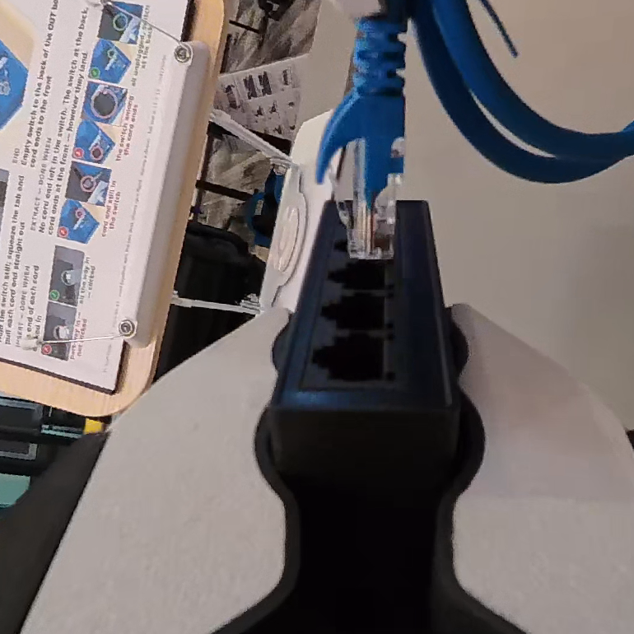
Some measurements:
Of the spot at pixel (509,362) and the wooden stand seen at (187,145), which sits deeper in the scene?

wooden stand seen at (187,145)

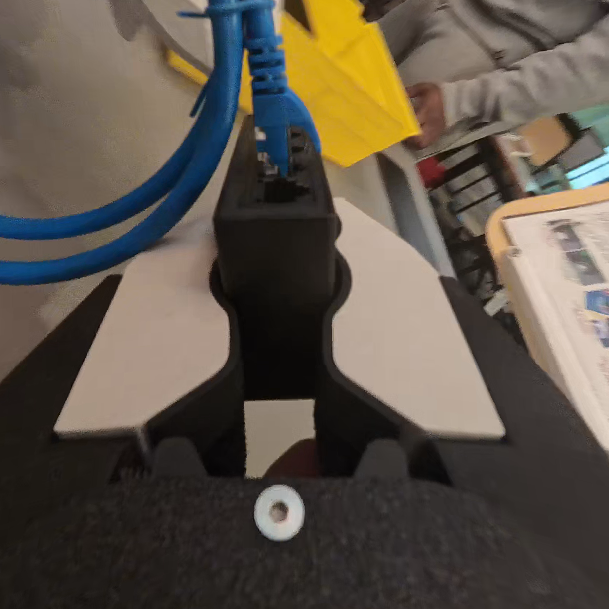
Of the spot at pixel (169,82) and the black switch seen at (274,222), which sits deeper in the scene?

spot at pixel (169,82)

